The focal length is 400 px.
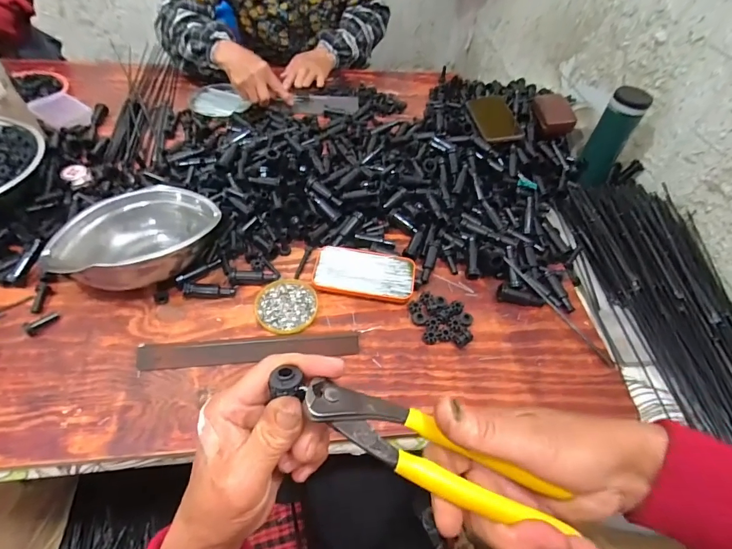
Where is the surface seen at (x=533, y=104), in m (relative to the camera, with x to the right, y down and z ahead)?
(0.368, -0.373, 0.869)

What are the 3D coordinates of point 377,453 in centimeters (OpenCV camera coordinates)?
(0.6, 9.7, 21.4)

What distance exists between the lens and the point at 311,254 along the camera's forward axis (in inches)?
23.98

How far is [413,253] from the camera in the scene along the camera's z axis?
61.1 centimetres

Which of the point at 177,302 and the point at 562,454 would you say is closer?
the point at 562,454

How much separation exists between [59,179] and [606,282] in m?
0.891

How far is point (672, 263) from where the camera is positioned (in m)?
0.608

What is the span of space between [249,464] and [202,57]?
0.881m

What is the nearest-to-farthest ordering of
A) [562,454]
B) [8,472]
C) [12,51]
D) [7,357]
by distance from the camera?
[562,454] < [8,472] < [7,357] < [12,51]

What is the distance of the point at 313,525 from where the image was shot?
564 millimetres

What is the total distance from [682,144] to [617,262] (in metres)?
0.240

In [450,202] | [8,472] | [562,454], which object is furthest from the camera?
[450,202]

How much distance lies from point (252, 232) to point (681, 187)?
2.369 ft

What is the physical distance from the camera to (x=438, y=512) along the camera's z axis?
0.209 metres

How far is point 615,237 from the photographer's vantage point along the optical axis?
0.665 meters

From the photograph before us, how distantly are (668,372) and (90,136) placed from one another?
1035mm

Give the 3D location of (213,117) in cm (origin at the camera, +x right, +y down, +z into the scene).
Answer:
(-32.6, -33.5, 84.3)

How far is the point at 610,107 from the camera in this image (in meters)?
0.678

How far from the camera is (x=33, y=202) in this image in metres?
0.608

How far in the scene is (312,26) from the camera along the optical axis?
1.083 m

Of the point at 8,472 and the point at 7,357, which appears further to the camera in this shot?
the point at 7,357

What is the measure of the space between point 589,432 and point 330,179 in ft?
1.799

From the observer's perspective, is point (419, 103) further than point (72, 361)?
Yes
